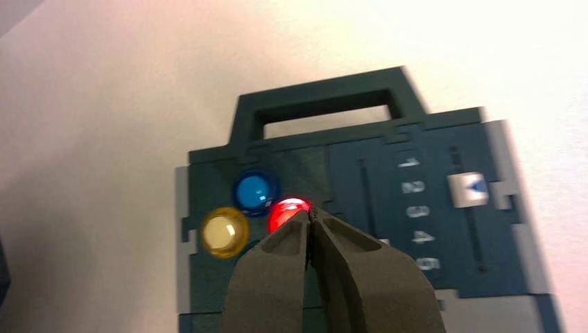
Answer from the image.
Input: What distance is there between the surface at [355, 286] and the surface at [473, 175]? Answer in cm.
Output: ~12.4 centimeters.
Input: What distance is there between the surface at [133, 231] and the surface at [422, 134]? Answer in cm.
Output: ~28.6 centimeters.
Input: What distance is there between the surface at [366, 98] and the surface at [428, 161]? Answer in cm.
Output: ~6.0 centimeters.
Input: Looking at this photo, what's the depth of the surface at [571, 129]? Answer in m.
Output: ~0.245 meters.
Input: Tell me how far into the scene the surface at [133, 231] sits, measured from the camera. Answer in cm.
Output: ~30.3 centimeters.
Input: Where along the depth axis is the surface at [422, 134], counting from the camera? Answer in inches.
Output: ~7.2 inches.
